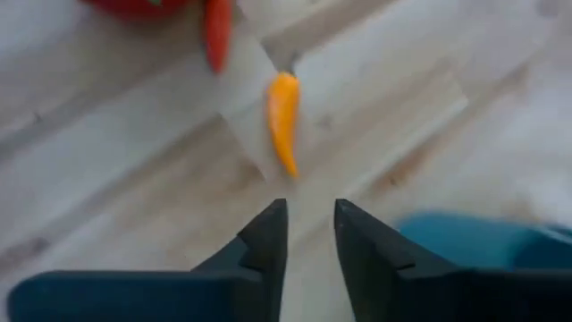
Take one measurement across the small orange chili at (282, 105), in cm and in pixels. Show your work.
True span ≈ 5.2 cm
Edges: (281, 164), (283, 72)
Span in the image = sqrt((283 - 281)^2 + (164 - 72)^2) = 92 px
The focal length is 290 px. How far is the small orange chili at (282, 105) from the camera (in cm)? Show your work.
Distance from the camera = focal length * true span / span in the image = 290 * 5.2 / 92 = 16.4 cm
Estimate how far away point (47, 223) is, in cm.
13.5
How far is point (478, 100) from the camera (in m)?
0.21
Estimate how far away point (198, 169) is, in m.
0.15
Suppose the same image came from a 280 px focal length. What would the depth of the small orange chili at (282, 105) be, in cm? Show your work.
Distance from the camera = focal length * true span / span in the image = 280 * 5.2 / 92 = 15.8 cm
